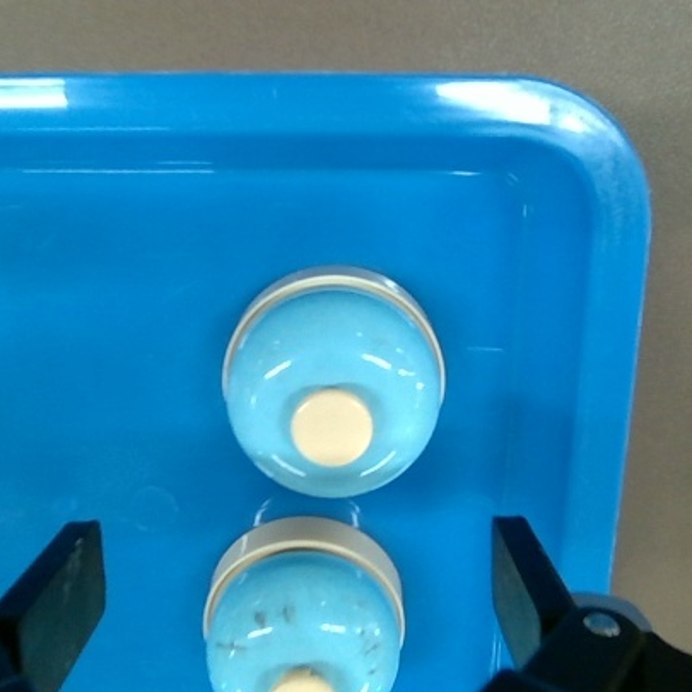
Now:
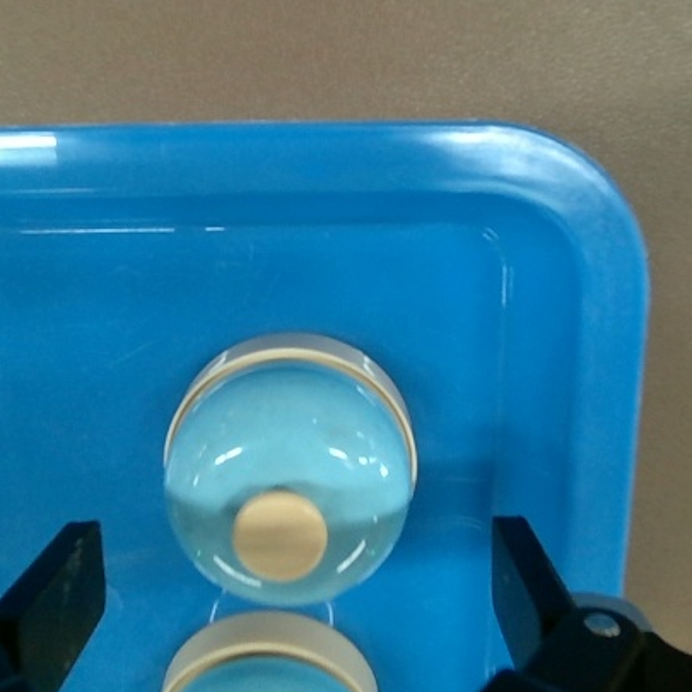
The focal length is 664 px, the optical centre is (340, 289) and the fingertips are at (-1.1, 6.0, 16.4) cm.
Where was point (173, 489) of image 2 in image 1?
[235, 395]
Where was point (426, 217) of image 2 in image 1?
[456, 164]
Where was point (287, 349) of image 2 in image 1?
[333, 276]
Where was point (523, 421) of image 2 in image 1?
[534, 371]
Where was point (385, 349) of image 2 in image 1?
[417, 283]
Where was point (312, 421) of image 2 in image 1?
[357, 334]
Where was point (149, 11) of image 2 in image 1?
out of view
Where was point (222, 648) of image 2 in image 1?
[264, 546]
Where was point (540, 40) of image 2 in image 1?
[561, 9]
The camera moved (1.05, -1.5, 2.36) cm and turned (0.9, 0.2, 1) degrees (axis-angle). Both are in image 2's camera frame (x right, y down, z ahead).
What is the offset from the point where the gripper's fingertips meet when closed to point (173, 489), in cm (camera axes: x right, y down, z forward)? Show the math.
In image 1: (235, 395)
Lens distortion: small
Without the rotation = (235, 395) rotated by (-0.9, -0.2, -1) degrees = (234, 408)
Parallax in y = 408 − 489 = -81 px
Pixels from centre = 408 − 289 = 119 px
Depth = (focal length × move down − pixels from centre × move ahead) / parallax = (664 × (-1.5) − 119 × 2.36) / (-81) = (-996 − 280.84) / (-81) = -1276.84 / (-81) = 15.8 cm
Right of the camera = (x − centre x) × depth / focal length = (173 − 340) × 15.8 / 664 = -4.0 cm
Down from the camera = (y − centre y) × depth / focal length = (489 − 289) × 15.8 / 664 = 4.8 cm
From the fingertips = (right, down, depth) − fingertips = (-4.0, 4.8, 15.8) − (-1.1, 6.0, 16.4) = (-2.9, -1.2, -0.6) cm
If I closed now, would that point be between the fingertips? maybe
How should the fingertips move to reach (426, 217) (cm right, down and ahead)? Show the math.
In image 1: (456, 164)
Lens distortion: small
Without the rotation = (456, 164) rotated by (-0.9, -0.2, -1) degrees = (451, 173)
Parallax in y = 173 − 217 = -44 px
Pixels from centre = 173 − 289 = -116 px
Depth = (focal length × move down − pixels from centre × move ahead) / parallax = (664 × (-1.5) − (-116) × 2.36) / (-44) = (-996 − (-273.76)) / (-44) = -722.24 / (-44) = 16.4 cm
Right of the camera = (x − centre x) × depth / focal length = (426 − 340) × 16.4 / 664 = 2.1 cm
Down from the camera = (y − centre y) × depth / focal length = (217 − 289) × 16.4 / 664 = -1.8 cm
From the fingertips = (right, down, depth) − fingertips = (2.1, -1.8, 16.4) − (-1.1, 6.0, 16.4) = (3.2, -7.8, 0.0) cm
If I closed now, would that point be between the fingertips? no
